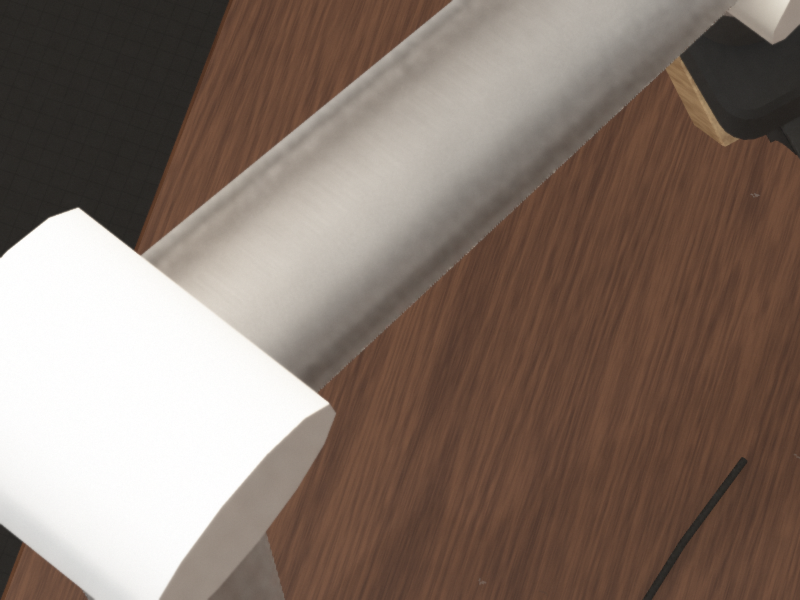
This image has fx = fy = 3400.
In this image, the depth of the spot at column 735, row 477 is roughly 1.62 m.
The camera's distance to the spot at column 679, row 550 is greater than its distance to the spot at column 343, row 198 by 0.66 m.
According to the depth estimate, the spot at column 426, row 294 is 1.64 m from the camera.
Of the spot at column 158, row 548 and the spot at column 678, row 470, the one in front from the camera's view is the spot at column 158, row 548.
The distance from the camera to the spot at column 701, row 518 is 1.61 m.
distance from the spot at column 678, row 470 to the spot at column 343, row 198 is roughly 0.70 m
